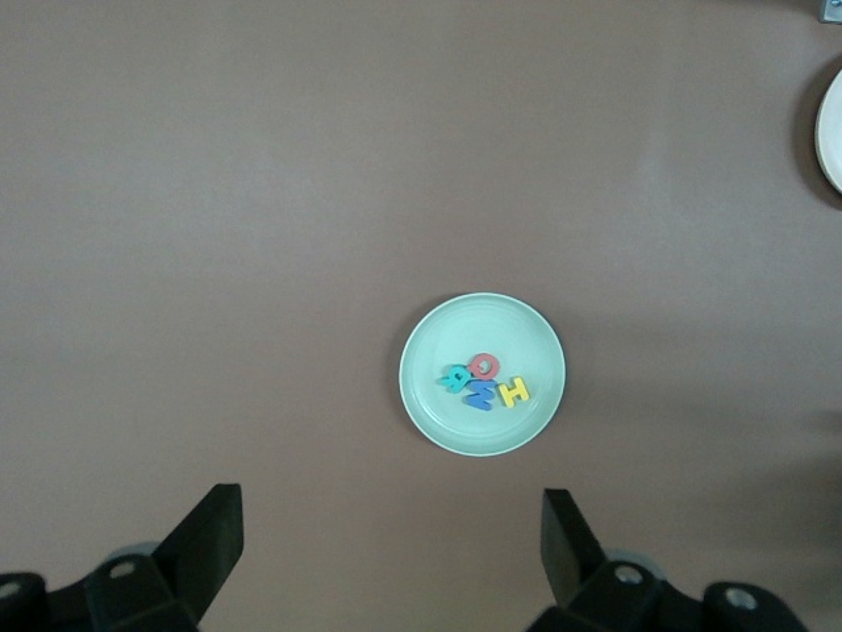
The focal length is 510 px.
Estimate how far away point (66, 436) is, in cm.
62.2
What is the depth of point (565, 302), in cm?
62.6
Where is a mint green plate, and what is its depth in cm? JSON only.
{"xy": [469, 325], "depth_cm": 62.1}
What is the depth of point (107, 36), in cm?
56.7
